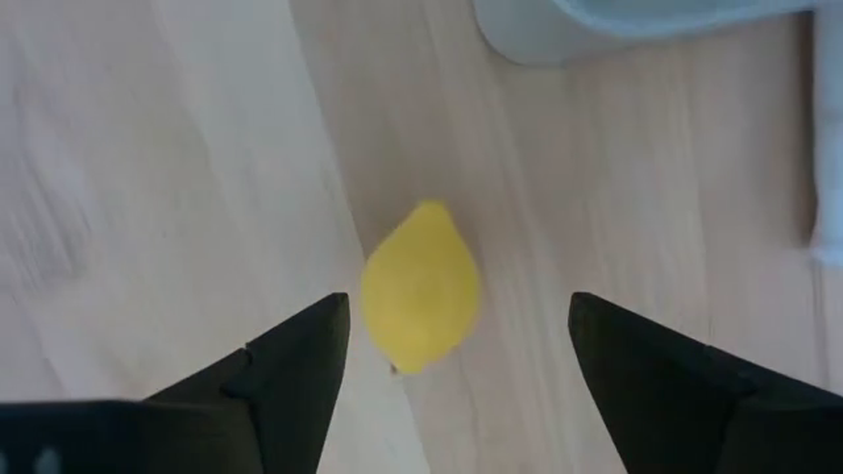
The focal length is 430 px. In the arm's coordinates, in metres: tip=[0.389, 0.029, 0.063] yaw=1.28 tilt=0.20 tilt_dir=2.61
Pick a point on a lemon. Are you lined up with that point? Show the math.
Lemon: at (420, 286)
Spot straight below the gripper: (451, 284)
Gap right in the picture ≈ -0.009 m
Gap up in the picture ≈ 0.000 m
Picture right, in the arm's axes = (cos(yaw), sin(yaw)) = (cos(1.28), sin(1.28)) = (0.287, 0.958)
Picture up, in the arm's axes = (-sin(yaw), cos(yaw)) = (-0.958, 0.287)
Move = gap right × picture right + gap up × picture up = -0.009 × (0.287, 0.958) + 0.000 × (-0.958, 0.287) = (-0.003, -0.009) m
Target = tip + move = (0.389, 0.029) + (-0.003, -0.009) = (0.386, 0.020) m
Distance to move = √((-0.003)² + (-0.009)²) = 0.009 m
Lined up (within 0.02 m)? 0.009 < 0.02, so yes
